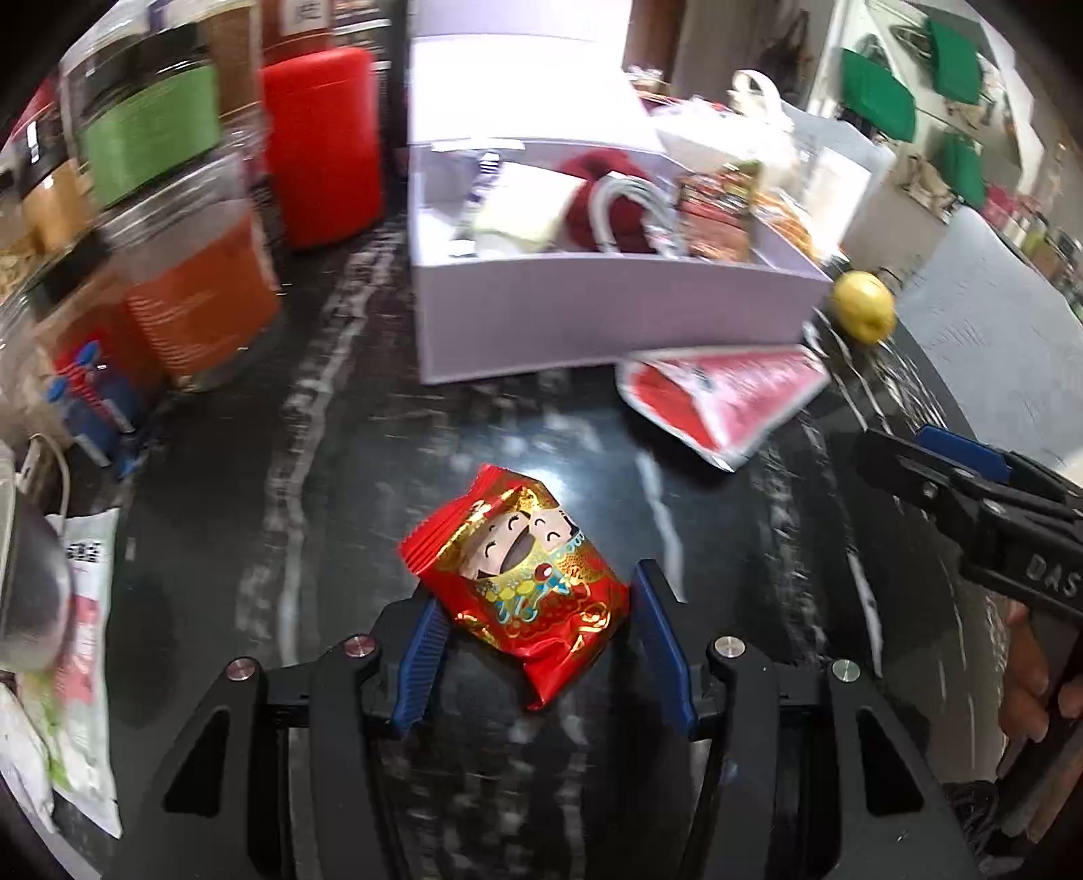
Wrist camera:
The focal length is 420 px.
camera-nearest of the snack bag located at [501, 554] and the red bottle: The snack bag.
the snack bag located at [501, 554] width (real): 0.04 m.
